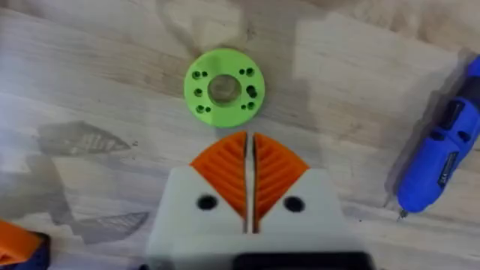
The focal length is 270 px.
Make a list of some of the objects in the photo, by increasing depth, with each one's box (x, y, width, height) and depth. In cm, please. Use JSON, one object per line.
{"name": "green plastic ring", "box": [184, 49, 81, 79], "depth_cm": 28.7}
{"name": "blue electric screwdriver", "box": [397, 56, 83, 163], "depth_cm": 33.3}

